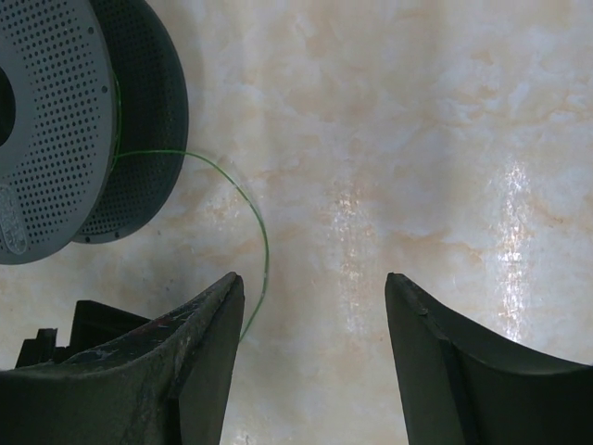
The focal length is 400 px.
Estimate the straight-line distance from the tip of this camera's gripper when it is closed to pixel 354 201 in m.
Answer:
0.108

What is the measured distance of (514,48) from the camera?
0.203 m

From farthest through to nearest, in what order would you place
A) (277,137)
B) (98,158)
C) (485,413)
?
(277,137), (98,158), (485,413)

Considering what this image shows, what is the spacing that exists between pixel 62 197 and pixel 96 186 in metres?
0.027

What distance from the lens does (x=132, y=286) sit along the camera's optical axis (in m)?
0.322

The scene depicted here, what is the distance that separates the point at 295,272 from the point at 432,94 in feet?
0.458

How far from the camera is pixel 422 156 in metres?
0.228

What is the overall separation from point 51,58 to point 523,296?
29.6cm

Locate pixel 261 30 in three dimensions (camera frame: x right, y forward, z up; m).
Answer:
(-0.021, 0.252, 0.120)

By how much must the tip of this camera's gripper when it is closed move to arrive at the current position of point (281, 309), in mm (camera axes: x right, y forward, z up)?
(-18, 129, -38)

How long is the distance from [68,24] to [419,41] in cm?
18.9

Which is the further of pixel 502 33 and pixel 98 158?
pixel 98 158

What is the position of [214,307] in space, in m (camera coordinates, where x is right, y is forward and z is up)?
(-0.022, 0.111, -0.023)

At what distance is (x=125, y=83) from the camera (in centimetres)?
28.6

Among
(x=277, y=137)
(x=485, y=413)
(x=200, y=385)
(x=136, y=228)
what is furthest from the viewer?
(x=136, y=228)

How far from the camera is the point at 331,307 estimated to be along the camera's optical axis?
0.865 ft

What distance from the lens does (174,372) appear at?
8.1 cm

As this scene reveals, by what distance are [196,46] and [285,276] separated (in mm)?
163

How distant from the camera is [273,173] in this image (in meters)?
0.264

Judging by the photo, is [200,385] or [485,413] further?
[200,385]

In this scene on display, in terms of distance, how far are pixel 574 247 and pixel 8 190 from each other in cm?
33.1

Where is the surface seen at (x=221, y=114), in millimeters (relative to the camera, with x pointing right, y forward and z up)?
(-49, 271, 72)

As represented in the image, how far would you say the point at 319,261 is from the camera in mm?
262

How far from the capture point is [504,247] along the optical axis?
21.9 cm

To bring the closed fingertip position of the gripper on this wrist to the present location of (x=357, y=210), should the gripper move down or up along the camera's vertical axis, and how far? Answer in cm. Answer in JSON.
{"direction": "up", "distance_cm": 2.9}

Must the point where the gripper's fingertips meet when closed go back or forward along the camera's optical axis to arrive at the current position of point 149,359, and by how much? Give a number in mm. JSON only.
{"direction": "back", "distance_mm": 75}

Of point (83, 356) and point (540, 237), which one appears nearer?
point (83, 356)
